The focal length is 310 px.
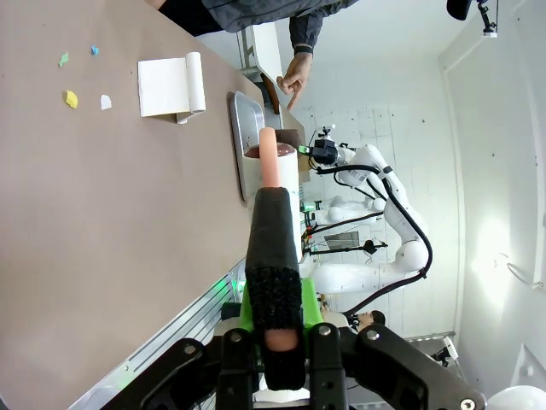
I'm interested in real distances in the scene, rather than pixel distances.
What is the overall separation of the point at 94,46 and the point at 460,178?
4192mm

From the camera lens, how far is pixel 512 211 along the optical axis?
2.28 meters

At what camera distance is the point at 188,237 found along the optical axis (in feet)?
1.97

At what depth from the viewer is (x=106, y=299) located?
35.9 centimetres

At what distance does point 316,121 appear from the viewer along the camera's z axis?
4.06m

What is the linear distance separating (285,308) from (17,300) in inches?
11.84

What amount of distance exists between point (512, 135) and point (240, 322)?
2931 millimetres

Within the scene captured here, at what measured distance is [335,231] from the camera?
3.17 m

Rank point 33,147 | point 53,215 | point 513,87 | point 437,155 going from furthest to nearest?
point 437,155, point 513,87, point 53,215, point 33,147

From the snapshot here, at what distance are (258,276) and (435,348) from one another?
4764 millimetres

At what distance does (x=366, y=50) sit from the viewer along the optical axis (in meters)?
3.40

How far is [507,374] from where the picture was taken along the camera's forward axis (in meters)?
2.29

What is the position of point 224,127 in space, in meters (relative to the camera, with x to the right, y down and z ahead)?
(-0.151, -0.259, 0.821)

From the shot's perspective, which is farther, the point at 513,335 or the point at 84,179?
the point at 513,335

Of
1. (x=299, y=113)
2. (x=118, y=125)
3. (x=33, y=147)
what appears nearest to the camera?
(x=33, y=147)

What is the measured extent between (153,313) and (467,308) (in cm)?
433.4

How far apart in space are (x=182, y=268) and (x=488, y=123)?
3.18m

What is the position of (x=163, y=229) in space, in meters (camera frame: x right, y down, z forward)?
(-0.202, 0.015, 0.513)

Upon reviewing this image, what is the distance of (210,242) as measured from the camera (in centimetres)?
68.9

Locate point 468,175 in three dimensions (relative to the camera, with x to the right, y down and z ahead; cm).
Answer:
(232.5, -55.6, 326.4)

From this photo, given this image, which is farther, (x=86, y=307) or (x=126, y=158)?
(x=126, y=158)

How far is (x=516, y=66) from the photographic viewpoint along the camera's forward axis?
171.0 centimetres

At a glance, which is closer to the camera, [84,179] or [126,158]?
[84,179]
